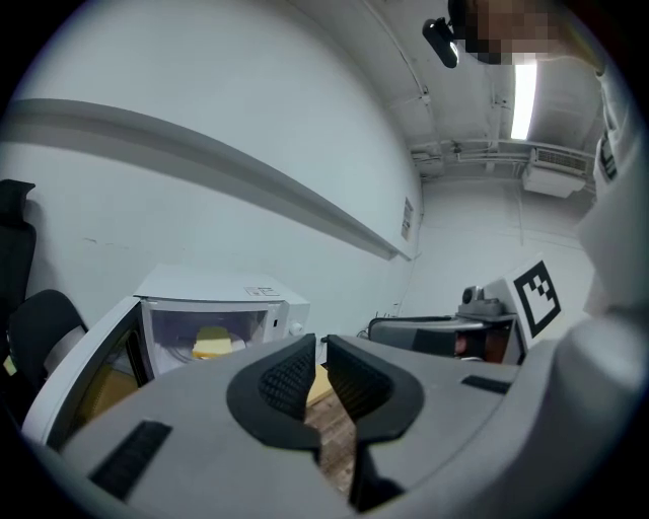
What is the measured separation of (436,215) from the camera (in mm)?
2421

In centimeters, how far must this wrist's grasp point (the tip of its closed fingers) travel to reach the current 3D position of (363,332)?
199.2

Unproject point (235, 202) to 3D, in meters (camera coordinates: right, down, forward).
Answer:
(-0.461, -0.294, 0.704)

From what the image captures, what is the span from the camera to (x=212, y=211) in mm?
630

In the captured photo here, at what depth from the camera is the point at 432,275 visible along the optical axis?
2294mm

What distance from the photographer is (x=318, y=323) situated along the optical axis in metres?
1.29

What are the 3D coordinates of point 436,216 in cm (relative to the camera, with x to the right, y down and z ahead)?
(207.3, -78.6, 241.8)

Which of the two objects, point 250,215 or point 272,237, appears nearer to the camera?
point 250,215

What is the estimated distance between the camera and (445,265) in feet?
7.16

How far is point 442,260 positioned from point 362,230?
1.84 metres

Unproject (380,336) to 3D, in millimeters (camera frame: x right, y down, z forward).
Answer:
(56, 77, 138)

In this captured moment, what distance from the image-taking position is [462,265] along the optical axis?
199.2 centimetres

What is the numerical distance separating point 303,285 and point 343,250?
19.43 inches

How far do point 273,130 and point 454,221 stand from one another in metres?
3.00

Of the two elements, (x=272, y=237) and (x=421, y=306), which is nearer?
(x=272, y=237)

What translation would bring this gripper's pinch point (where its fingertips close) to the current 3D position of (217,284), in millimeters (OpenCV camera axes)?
(-319, 21, 279)

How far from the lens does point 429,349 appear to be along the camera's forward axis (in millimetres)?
104

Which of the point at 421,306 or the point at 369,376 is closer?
the point at 369,376

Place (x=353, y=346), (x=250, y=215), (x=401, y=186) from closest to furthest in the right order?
(x=353, y=346)
(x=250, y=215)
(x=401, y=186)

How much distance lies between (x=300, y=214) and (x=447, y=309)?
8.582 ft

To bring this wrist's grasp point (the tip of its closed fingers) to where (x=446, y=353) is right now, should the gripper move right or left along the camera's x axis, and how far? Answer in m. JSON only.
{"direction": "right", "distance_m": 0.093}

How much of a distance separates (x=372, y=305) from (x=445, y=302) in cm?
131.8

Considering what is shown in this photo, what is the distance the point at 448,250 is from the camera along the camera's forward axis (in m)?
2.19

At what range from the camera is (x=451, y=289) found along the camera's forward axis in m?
2.04

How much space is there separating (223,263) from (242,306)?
1.588 feet

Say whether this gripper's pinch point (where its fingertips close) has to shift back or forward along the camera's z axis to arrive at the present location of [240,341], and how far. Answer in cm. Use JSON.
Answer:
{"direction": "forward", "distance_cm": 32.5}

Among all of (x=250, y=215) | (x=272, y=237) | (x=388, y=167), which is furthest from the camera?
(x=388, y=167)
